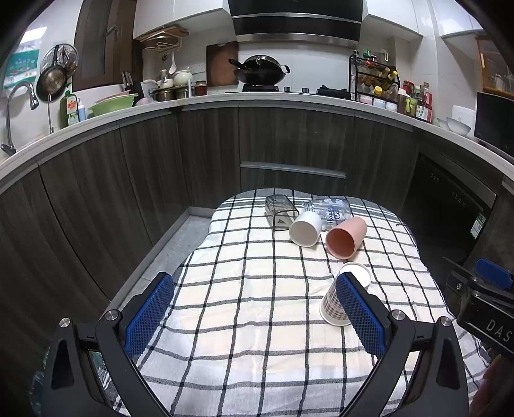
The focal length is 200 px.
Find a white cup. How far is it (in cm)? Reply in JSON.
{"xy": [305, 229], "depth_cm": 41.4}
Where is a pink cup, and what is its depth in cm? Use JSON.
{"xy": [343, 239], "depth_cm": 40.6}
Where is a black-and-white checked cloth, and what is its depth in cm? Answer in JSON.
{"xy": [241, 342], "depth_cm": 25.3}
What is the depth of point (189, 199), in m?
1.306
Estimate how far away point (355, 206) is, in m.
0.582
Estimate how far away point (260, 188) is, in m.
1.133
